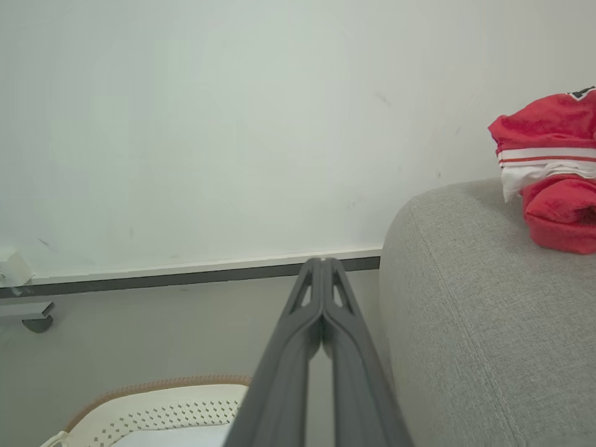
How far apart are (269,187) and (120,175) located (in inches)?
13.36

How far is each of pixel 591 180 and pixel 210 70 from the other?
0.611m

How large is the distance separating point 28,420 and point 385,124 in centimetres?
93.5

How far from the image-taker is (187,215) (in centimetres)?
77.2

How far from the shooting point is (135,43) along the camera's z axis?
1.962ft

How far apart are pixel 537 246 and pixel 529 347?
113mm

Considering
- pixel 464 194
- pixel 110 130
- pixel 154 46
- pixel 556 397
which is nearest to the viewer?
pixel 556 397

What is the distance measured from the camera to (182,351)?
0.683 meters

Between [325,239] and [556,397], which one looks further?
[325,239]

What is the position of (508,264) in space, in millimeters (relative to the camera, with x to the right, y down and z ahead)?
(198, 38, 265)

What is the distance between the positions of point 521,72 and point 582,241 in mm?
467

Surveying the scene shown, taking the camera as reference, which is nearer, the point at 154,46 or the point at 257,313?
the point at 154,46

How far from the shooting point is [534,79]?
549mm

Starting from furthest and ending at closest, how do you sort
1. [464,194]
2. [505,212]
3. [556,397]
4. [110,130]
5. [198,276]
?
1. [198,276]
2. [110,130]
3. [464,194]
4. [505,212]
5. [556,397]

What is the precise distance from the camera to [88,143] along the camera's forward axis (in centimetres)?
70.4

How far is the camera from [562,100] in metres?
0.273

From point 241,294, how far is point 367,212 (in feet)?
1.296

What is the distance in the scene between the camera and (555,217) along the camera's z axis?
23.2 centimetres

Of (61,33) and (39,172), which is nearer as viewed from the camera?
(61,33)

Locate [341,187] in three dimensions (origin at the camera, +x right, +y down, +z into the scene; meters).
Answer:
(0.100, -0.082, 0.700)

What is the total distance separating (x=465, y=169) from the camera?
2.135 ft

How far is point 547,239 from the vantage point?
251mm

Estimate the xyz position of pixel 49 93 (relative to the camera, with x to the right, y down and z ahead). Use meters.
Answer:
(-0.501, -0.262, 0.656)
